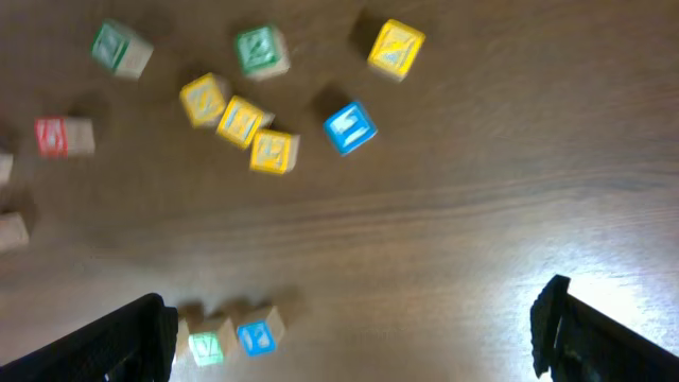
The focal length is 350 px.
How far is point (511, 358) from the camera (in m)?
0.32
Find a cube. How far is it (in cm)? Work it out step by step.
Location: (399, 41)
Edges: (377, 40), (414, 58)
Size in pixels = √((414 − 377)² + (58 − 40)²) = 41 px
Real size ≈ 3.1 cm
Distance = focal length × real size / size in pixels = 350 × 3.1 / 41 = 26.5 cm
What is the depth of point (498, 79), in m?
0.28
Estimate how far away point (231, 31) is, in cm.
30.4
